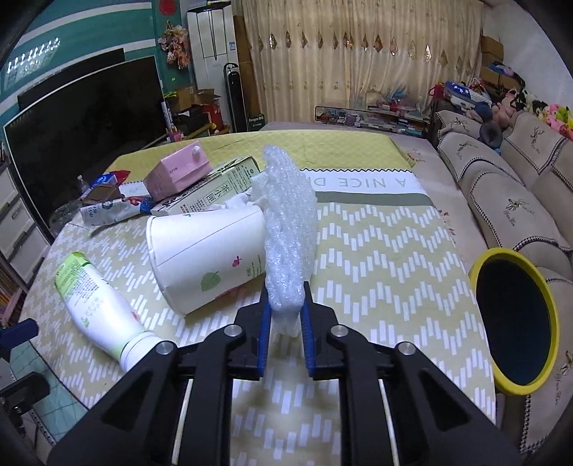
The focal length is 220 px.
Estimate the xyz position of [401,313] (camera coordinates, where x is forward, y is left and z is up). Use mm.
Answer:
(146, -91, -61)

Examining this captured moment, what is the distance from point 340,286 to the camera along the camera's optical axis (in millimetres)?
170

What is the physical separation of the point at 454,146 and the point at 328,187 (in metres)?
1.657

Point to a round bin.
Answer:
[515,322]

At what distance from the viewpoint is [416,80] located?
1727 millimetres

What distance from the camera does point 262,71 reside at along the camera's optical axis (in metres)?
2.180

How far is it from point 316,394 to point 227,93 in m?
2.545

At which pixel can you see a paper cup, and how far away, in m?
(205, 258), 0.133 m

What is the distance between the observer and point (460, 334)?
0.122m

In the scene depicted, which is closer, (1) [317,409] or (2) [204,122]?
(1) [317,409]

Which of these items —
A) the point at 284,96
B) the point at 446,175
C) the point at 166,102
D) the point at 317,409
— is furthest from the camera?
the point at 284,96

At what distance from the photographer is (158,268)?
119 mm

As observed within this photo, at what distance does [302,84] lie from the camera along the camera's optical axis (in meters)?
2.228

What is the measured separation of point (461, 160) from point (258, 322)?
167.9 cm

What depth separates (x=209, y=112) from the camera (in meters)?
1.937

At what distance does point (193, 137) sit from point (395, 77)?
2.331 metres

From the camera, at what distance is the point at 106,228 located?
251mm

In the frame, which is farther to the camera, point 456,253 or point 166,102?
point 166,102

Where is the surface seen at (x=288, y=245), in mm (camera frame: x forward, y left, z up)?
(111, -2, -5)
